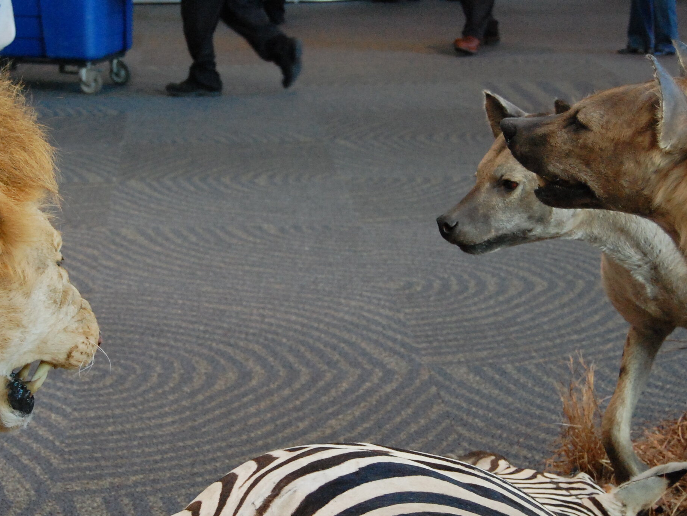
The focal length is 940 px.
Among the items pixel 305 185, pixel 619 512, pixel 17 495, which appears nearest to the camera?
pixel 619 512

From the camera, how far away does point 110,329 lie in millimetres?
3832

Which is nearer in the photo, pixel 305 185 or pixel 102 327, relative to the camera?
pixel 102 327

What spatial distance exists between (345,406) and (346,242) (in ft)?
5.37

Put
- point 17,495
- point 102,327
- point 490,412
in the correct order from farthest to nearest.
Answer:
point 102,327 → point 490,412 → point 17,495

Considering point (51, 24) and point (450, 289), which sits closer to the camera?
point (450, 289)

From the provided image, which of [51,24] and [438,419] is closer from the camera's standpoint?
[438,419]

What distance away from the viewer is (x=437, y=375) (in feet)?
11.5

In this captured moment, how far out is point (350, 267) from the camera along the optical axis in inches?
176

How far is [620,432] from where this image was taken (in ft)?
8.48

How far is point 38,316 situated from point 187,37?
5872 mm

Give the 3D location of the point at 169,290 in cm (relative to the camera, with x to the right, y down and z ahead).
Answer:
(-79, 15, 423)

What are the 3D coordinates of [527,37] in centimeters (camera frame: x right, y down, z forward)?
(189, -228, 993)

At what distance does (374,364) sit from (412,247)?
128 cm

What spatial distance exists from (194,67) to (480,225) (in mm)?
5499

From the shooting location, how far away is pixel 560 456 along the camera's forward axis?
295 cm

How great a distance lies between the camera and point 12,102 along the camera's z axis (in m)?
1.82

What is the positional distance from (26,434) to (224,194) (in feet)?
8.52

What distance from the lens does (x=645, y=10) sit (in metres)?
8.37

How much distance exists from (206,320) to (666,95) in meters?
2.65

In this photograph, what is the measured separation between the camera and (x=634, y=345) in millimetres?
2583

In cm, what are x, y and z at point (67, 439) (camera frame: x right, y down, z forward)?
(-92, 60, 309)

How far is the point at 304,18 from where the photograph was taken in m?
11.4
